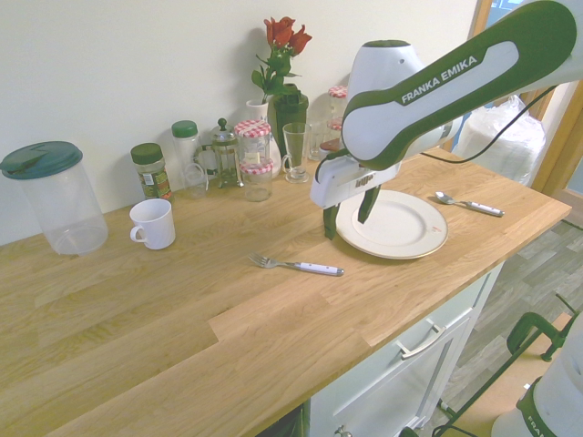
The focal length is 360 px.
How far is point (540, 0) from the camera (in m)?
0.293
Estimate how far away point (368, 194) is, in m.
0.693
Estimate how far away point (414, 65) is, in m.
0.473
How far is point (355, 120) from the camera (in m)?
0.430
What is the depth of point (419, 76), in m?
0.369
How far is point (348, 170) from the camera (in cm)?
58.4
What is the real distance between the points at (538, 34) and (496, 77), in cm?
4.2
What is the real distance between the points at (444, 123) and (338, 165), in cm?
21.9
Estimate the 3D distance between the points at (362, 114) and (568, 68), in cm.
19.4
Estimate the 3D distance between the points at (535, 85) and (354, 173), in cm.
30.8
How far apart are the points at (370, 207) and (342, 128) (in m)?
0.193
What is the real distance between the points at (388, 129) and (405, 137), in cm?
2.1
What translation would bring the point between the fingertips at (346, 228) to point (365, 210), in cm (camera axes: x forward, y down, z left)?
-0.5, -3.5, -3.8
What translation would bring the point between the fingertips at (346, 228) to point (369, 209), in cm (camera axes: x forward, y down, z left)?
-0.7, -3.7, -4.4
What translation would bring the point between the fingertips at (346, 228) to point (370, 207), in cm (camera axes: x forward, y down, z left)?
-1.1, -4.2, -4.5
